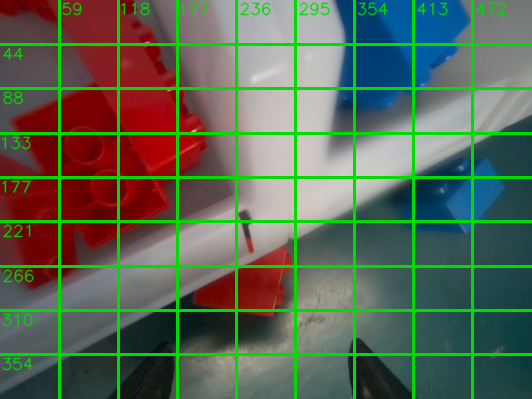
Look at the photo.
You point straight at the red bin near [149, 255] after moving 3.2cm left and 4.7cm up.
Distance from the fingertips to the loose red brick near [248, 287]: 2.3cm.
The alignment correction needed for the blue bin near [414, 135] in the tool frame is 5.9cm right and 7.4cm up.
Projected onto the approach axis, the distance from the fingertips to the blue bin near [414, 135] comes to 2.6cm.
